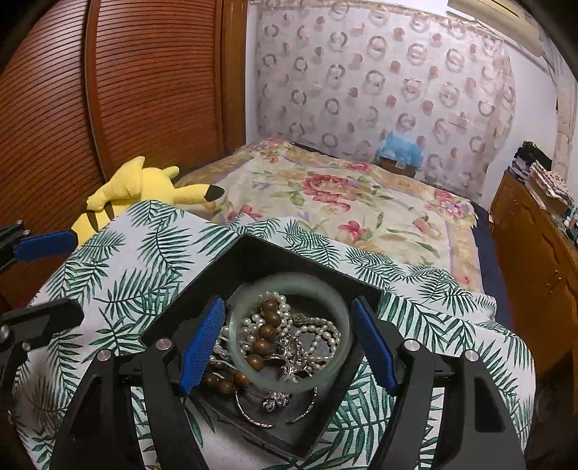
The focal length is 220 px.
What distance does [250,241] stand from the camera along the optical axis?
191 mm

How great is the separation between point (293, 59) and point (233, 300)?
2061mm

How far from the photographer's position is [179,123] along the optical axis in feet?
2.813

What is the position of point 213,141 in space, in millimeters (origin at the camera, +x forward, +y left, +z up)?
(1117, 423, 578)

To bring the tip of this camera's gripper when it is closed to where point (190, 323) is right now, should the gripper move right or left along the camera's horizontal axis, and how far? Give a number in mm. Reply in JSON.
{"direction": "left", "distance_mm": 44}

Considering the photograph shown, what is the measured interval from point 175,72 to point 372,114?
147.7cm

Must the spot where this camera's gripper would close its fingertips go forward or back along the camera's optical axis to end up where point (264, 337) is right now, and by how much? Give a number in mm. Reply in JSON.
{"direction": "forward", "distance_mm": 36}

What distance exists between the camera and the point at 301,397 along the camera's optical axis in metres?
0.140

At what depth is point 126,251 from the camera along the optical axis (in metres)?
0.248

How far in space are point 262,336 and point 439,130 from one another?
1928 millimetres

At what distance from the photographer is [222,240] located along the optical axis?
0.268 m

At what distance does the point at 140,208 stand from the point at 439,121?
1.944 m

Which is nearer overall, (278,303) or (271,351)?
(271,351)

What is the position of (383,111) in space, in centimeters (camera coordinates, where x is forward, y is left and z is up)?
(144.6, -77.0, 106.6)

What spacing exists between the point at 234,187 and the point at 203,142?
0.431m

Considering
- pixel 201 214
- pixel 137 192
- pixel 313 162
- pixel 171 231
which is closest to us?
pixel 171 231

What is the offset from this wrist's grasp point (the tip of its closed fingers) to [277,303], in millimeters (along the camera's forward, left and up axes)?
(60, 10, -15)

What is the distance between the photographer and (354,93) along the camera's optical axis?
57.12 inches

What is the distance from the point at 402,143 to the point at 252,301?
1.843 meters

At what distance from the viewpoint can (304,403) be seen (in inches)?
5.35

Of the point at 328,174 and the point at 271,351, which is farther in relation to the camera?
the point at 328,174

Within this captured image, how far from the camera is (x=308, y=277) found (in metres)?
0.176

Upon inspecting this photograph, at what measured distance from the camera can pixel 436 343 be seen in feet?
0.551

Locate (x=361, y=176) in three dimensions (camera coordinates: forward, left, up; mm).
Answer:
(1063, -374, 344)

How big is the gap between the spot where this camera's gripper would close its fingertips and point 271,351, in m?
0.057

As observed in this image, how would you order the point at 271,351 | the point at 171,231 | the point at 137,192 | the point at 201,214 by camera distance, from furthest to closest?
1. the point at 201,214
2. the point at 137,192
3. the point at 171,231
4. the point at 271,351

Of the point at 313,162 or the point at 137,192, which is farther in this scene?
the point at 313,162
